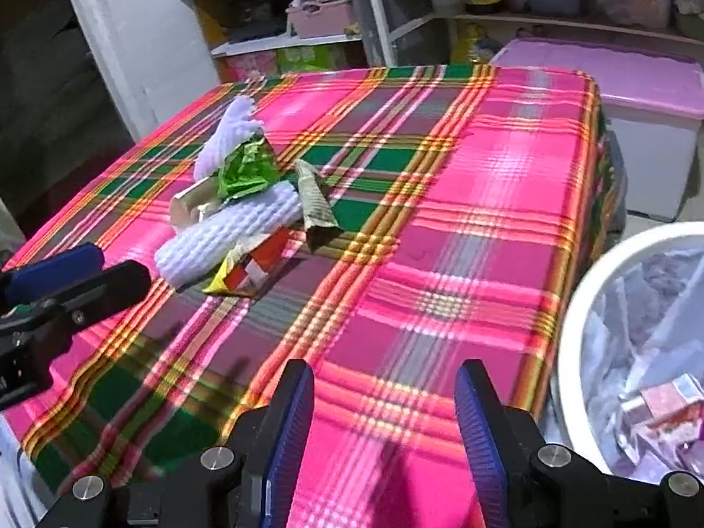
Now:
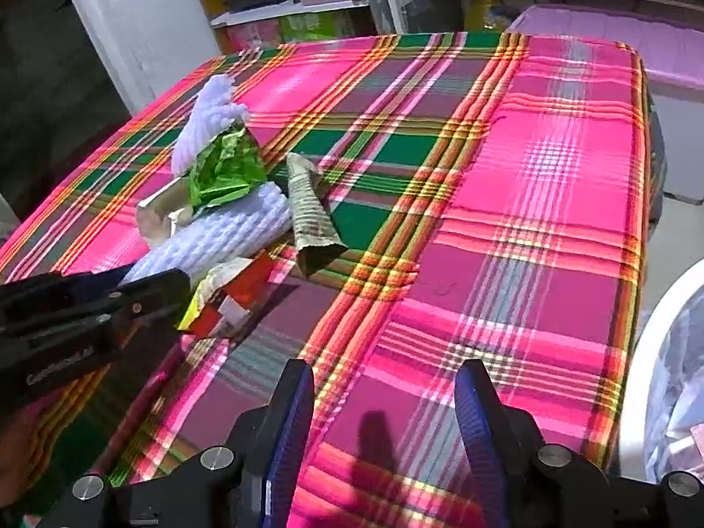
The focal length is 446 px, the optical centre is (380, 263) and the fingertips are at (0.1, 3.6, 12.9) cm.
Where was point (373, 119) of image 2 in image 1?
[364, 137]
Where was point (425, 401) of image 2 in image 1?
[403, 330]
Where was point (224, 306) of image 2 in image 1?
[250, 266]
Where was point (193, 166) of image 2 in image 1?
[220, 168]
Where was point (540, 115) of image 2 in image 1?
[502, 131]
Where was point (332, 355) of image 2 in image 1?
[333, 303]
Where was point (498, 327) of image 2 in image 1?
[459, 280]
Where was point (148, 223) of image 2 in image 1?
[180, 213]
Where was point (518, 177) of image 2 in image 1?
[479, 177]
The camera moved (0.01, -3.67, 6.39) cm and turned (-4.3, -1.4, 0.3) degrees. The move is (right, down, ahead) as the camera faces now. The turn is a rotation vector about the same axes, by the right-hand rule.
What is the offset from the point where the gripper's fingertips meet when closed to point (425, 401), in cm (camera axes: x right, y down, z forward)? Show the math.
Same point in image 1: (403, 330)
Lens distortion: small
With the camera's turn undone = (403, 330) rotated by (4.3, 1.4, -0.3) degrees = (414, 296)
Disparity in y = 296 - 401 = -105 px
Pixels from centre = 296 - 263 = 33 px
Depth = (focal length * move down - pixels from centre * move ahead) / disparity = (446 * (-3.67) - 33 * 6.39) / (-105) = (-1636.82 - 210.87) / (-105) = -1847.69 / (-105) = 17.6 cm
Right of the camera ≈ 1.9 cm
Down from the camera ≈ 5.7 cm
From the fingertips = (right, down, depth) - fingertips = (1.9, 5.7, 17.6) - (0.1, 3.6, 12.9) = (1.8, 2.1, 4.7) cm
Between the fingers? no
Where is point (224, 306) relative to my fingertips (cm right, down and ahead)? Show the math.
Same point in image 1: (250, 266)
Lens distortion: small
With the camera's turn undone = (250, 266) rotated by (4.3, 1.4, -0.3) degrees = (261, 233)
Disparity in y = 233 - 306 = -73 px
Pixels from centre = 233 - 263 = -30 px
Depth = (focal length * move down - pixels from centre * move ahead) / disparity = (446 * (-3.67) - (-30) * 6.39) / (-73) = (-1636.82 - (-191.7)) / (-73) = -1445.12 / (-73) = 19.8 cm
Right of the camera ≈ -7.3 cm
Down from the camera ≈ 2.0 cm
From the fingertips = (right, down, depth) - fingertips = (-7.3, 2.0, 19.8) - (0.1, 3.6, 12.9) = (-7.4, -1.6, 6.9) cm
Between the fingers? no
